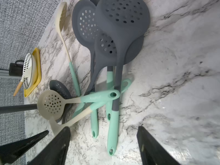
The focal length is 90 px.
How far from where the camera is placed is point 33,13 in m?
0.411

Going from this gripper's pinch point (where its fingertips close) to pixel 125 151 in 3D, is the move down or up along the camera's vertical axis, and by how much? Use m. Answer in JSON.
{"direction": "down", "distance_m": 0.085}

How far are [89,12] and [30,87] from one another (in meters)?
0.640

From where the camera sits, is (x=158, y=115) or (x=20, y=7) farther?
(x=20, y=7)

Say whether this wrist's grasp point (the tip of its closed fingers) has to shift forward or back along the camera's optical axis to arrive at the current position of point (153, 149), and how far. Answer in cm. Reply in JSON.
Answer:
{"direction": "back", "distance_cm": 2.7}

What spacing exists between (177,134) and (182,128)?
0.037ft

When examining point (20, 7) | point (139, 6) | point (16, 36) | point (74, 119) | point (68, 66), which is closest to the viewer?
point (139, 6)

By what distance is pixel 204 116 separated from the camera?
137 mm

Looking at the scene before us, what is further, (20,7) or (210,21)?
(20,7)

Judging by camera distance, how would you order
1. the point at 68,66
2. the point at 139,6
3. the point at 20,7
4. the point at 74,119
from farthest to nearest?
1. the point at 20,7
2. the point at 68,66
3. the point at 74,119
4. the point at 139,6

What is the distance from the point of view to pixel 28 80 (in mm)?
561

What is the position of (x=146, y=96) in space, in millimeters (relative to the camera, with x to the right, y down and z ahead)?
(67, 25, 180)

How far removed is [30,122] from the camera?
56.4 centimetres

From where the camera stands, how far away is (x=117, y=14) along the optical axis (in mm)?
161

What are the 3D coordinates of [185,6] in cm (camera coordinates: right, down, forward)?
(12.0, -11.4, 15.4)

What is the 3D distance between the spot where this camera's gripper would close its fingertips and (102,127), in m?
0.149

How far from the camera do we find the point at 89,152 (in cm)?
25.3

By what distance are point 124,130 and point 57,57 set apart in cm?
38.4

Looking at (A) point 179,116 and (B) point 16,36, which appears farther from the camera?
(B) point 16,36

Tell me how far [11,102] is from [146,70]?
1.001 metres

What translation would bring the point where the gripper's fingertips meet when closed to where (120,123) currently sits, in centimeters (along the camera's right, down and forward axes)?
(2.8, 3.5, 11.0)

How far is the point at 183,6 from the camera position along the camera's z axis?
0.156 m

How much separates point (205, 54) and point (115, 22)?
13.8 centimetres

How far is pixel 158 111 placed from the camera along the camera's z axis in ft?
0.551

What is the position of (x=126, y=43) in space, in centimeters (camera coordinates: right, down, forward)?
(2.7, -6.2, 15.9)

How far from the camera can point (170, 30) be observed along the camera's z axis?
164mm

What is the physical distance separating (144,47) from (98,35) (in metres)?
0.101
